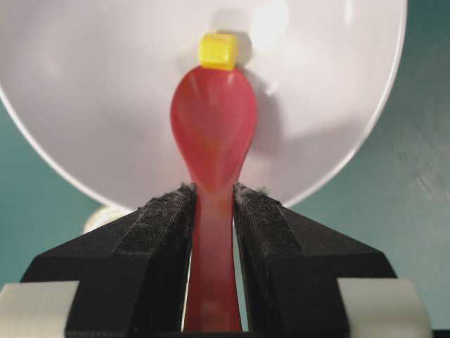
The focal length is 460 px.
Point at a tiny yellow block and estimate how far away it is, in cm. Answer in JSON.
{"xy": [216, 51], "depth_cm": 19.8}
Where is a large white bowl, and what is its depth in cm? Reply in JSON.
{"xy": [85, 105], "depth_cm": 20.1}
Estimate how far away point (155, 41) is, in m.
0.212
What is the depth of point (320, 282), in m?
0.077
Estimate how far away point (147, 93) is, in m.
0.217
